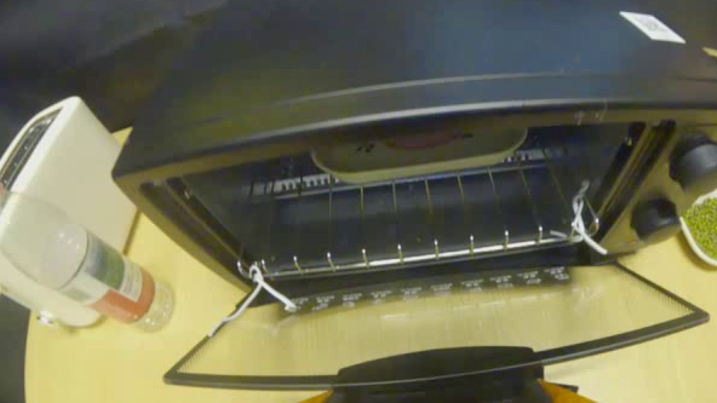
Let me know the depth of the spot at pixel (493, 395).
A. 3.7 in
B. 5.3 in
B
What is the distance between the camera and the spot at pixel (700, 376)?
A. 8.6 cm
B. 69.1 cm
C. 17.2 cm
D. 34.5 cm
C
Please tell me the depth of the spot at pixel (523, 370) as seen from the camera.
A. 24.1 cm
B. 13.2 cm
B
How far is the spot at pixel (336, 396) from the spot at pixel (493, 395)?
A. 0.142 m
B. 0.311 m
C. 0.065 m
C
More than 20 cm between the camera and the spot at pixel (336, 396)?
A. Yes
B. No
B
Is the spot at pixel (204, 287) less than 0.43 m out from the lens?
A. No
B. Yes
B
